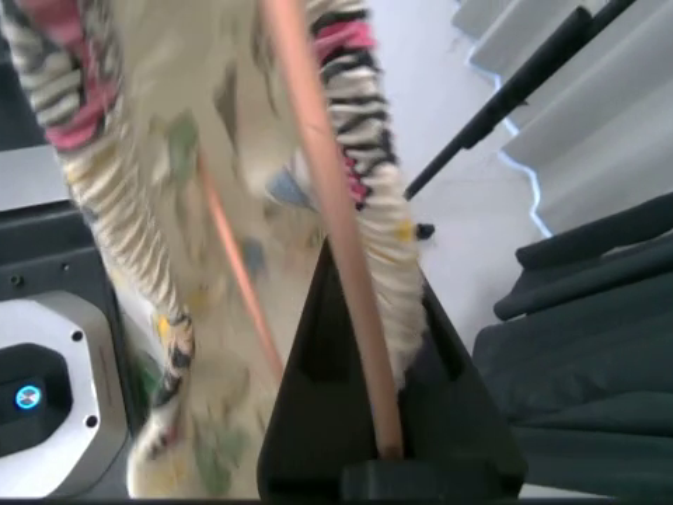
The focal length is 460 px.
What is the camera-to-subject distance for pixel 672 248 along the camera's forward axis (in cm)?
56.0

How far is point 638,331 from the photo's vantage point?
1.715ft

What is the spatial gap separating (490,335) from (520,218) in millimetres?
741

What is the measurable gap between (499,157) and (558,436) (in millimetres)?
1178

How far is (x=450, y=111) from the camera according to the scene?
1.489 metres

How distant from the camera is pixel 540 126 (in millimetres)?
1396

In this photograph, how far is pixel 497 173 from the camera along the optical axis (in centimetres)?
147.3

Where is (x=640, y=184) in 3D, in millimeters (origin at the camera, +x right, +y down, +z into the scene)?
(789, -177, 1179)

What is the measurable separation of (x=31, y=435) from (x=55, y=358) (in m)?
0.052

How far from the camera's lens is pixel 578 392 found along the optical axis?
53.6 centimetres

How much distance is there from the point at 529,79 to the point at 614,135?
749mm

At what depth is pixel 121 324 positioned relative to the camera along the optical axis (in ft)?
1.135

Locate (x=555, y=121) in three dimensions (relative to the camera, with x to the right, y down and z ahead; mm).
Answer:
(654, -391, 1352)

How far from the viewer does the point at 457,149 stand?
826 millimetres

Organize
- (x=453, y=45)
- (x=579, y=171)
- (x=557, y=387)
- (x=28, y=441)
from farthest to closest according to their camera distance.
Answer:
(x=453, y=45)
(x=579, y=171)
(x=557, y=387)
(x=28, y=441)

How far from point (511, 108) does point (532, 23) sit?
34.67 inches

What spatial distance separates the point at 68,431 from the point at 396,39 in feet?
5.021

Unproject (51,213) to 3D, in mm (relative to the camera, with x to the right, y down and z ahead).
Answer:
(-216, -29, 332)

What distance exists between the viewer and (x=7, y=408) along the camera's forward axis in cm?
30.5

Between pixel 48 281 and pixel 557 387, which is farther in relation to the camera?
pixel 557 387

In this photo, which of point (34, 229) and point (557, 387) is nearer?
point (34, 229)

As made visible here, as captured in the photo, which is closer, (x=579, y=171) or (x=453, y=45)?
(x=579, y=171)

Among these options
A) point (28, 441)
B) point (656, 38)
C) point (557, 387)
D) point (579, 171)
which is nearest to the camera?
point (28, 441)
